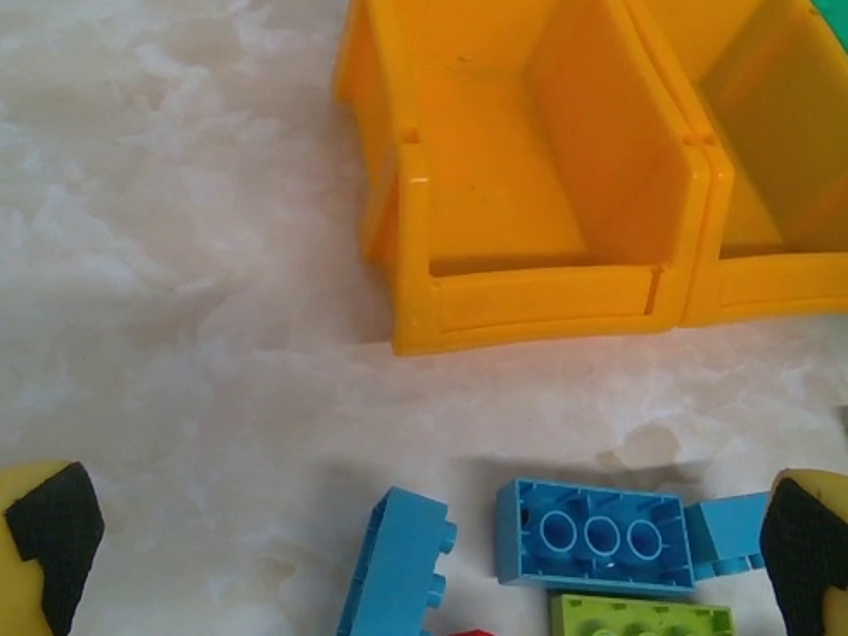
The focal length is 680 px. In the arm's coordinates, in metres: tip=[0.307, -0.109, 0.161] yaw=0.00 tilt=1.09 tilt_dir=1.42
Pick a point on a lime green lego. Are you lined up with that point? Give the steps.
Lime green lego: pixel (593, 626)
Going straight down, the gripper lands at: (290, 623)
Gap right in the picture ≈ 0.099 m
Gap up in the picture ≈ 0.001 m
Picture right, in the arm's axes = (cos(yaw), sin(yaw)) = (cos(0.00), sin(0.00)) = (1.000, 0.000)
Picture up, in the arm's axes = (-sin(yaw), cos(yaw)) = (0.000, 1.000)
Move = gap right × picture right + gap up × picture up = 0.099 × (1.000, 0.000) + 0.001 × (0.000, 1.000) = (0.099, 0.001) m
New position = tip + move = (0.307, -0.109) + (0.099, 0.001) = (0.406, -0.108) m
Length of the move = √(0.099² + 0.001²) = 0.099 m
Lined up (within 0.02 m)? 0.099 ≥ 0.02, so no
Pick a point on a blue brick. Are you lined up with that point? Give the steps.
Blue brick: pixel (722, 526)
Going straight down, the gripper lands at: (290, 623)
Gap right in the picture ≈ 0.140 m
Gap up in the picture ≈ 0.031 m
Picture right, in the arm's axes = (cos(yaw), sin(yaw)) = (cos(0.00), sin(0.00)) = (1.000, 0.000)
Picture up, in the arm's axes = (-sin(yaw), cos(yaw)) = (0.000, 1.000)
Move = gap right × picture right + gap up × picture up = 0.140 × (1.000, 0.000) + 0.031 × (0.000, 1.000) = (0.140, 0.031) m
New position = tip + move = (0.307, -0.109) + (0.140, 0.031) = (0.447, -0.078) m
Length of the move = √(0.140² + 0.031²) = 0.143 m
Lined up (within 0.02 m)? 0.143 ≥ 0.02, so no
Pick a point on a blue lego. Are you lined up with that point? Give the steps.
Blue lego: pixel (574, 538)
Going straight down, the gripper lands at: (290, 623)
Gap right in the picture ≈ 0.088 m
Gap up in the picture ≈ 0.026 m
Picture right, in the arm's axes = (cos(yaw), sin(yaw)) = (cos(0.00), sin(0.00)) = (1.000, 0.000)
Picture up, in the arm's axes = (-sin(yaw), cos(yaw)) = (0.000, 1.000)
Move = gap right × picture right + gap up × picture up = 0.088 × (1.000, 0.000) + 0.026 × (0.000, 1.000) = (0.088, 0.026) m
New position = tip + move = (0.307, -0.109) + (0.088, 0.026) = (0.395, -0.083) m
Length of the move = √(0.088² + 0.026²) = 0.092 m
Lined up (within 0.02 m)? 0.092 ≥ 0.02, so no
